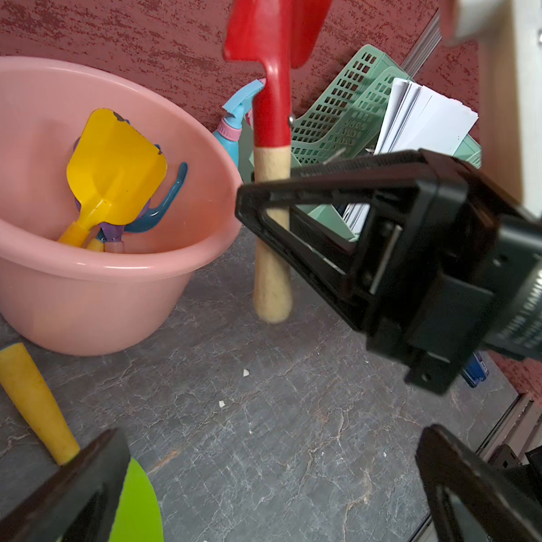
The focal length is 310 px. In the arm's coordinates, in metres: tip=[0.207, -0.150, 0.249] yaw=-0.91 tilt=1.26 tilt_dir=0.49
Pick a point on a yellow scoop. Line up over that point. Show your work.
Yellow scoop: at (118, 166)
Where the gripper would land: (138, 523)
Offset right in the picture: about -0.106 m
Offset up in the picture: about 0.225 m
Picture right, in the arm's axes = (cos(yaw), sin(yaw)) = (cos(-0.91), sin(-0.91)) = (0.614, -0.790)
Picture up, in the arm's axes = (-sin(yaw), cos(yaw)) = (0.790, 0.614)
Move = offset right * picture right + offset up * picture up = -0.106 * (0.614, -0.790) + 0.225 * (0.790, 0.614) = (0.113, 0.222) m
Goal = tip + move = (0.207, -0.150) + (0.113, 0.222) = (0.320, 0.072) m
Distance to move = sqrt(0.113^2 + 0.222^2) = 0.249 m
Lined up before the move (within 0.02 m)? 0.249 >= 0.02, so no
